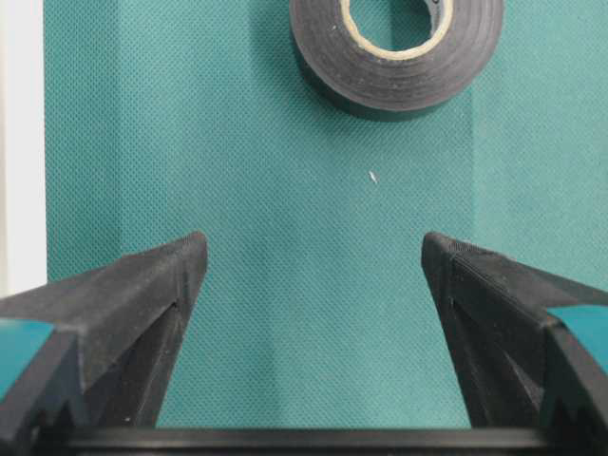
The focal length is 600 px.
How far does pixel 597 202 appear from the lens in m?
0.214

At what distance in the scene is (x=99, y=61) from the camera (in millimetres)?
210

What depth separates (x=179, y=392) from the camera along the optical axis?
0.672ft

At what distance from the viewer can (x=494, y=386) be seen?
0.125 m

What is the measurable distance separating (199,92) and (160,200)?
0.040 m

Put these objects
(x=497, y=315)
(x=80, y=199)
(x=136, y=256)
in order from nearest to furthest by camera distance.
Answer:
(x=497, y=315)
(x=136, y=256)
(x=80, y=199)

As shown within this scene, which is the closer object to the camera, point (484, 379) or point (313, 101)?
point (484, 379)

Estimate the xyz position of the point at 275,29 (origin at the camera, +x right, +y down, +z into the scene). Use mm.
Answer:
(-6, -69, 214)

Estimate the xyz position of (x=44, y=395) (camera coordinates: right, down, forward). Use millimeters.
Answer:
(-36, 25, 87)

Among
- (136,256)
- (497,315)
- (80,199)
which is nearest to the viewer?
(497,315)

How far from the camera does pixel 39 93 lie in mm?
168

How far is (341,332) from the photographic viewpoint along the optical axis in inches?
8.22

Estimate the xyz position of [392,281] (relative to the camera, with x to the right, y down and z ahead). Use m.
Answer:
(0.035, 0.020, 0.211)

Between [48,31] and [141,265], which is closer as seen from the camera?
[141,265]

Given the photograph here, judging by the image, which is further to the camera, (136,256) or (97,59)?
(97,59)

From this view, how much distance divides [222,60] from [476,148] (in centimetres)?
9.5

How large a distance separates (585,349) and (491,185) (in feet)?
0.435

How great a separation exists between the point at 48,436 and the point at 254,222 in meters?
0.128

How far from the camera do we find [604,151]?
0.215 meters

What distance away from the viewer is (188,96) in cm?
21.1

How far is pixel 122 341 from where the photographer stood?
11.2cm
